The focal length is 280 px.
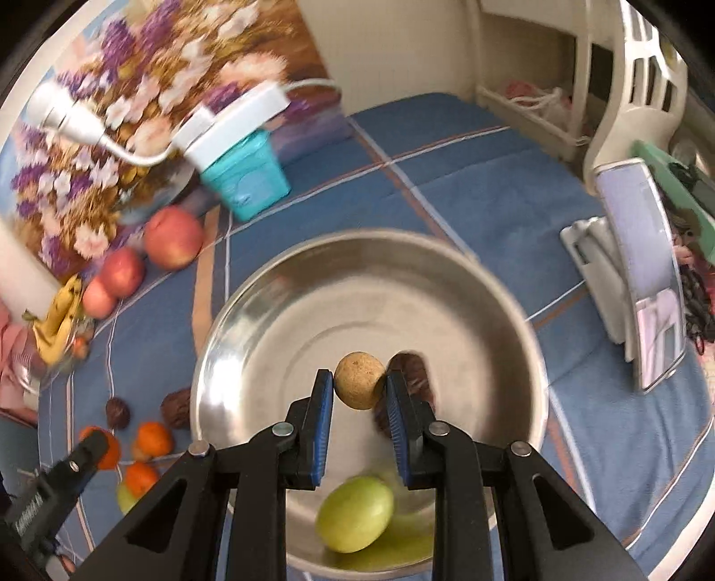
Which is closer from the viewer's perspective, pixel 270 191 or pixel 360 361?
pixel 360 361

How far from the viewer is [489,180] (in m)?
0.229

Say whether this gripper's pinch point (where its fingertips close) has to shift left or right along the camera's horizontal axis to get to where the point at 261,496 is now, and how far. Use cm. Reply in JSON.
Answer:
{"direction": "left", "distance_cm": 2.3}

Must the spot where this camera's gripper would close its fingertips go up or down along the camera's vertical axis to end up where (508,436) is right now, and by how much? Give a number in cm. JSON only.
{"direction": "down", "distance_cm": 3.7}

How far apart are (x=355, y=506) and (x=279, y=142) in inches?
14.79

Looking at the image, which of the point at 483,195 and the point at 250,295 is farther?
the point at 483,195

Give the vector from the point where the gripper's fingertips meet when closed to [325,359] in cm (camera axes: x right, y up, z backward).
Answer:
(-2.4, -0.1, -6.5)

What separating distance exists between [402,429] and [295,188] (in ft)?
0.952

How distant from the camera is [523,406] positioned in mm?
124

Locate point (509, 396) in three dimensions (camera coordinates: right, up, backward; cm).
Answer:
(9.0, -5.3, -13.7)

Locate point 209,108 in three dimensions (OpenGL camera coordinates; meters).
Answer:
(-0.178, 0.240, -0.232)

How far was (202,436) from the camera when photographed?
15.8 centimetres

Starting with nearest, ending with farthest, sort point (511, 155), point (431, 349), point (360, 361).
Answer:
point (360, 361), point (431, 349), point (511, 155)

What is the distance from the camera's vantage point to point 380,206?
0.801ft

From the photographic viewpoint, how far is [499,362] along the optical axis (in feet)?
0.490

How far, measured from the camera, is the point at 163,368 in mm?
227

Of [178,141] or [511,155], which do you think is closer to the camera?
[178,141]

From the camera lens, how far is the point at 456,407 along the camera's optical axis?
0.156 m

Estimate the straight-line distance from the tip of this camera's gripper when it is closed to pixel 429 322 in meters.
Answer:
0.077

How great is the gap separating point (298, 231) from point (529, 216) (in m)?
0.218

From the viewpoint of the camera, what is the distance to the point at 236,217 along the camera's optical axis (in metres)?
0.303

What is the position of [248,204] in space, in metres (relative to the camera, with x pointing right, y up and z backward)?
(-0.120, 0.114, -0.273)

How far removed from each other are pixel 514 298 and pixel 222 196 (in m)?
0.294

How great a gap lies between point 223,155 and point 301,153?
12.1 cm

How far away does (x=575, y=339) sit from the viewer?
0.148m

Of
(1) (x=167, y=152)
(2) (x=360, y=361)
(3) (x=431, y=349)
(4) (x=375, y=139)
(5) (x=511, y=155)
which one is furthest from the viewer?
(4) (x=375, y=139)

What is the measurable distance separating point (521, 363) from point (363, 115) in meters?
0.401
